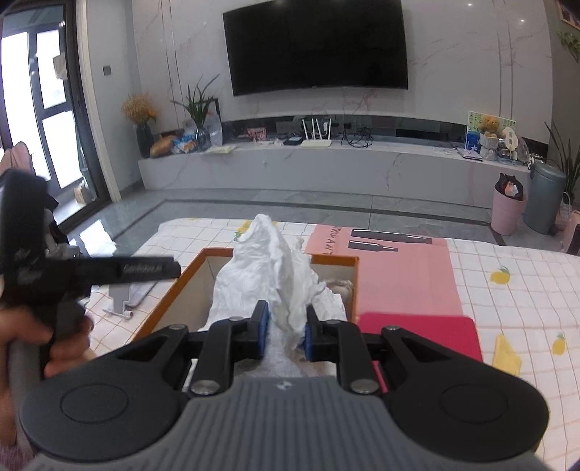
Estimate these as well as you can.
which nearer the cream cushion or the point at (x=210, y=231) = not visible
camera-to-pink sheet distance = 1.5 feet
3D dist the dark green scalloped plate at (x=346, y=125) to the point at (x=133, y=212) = not in view
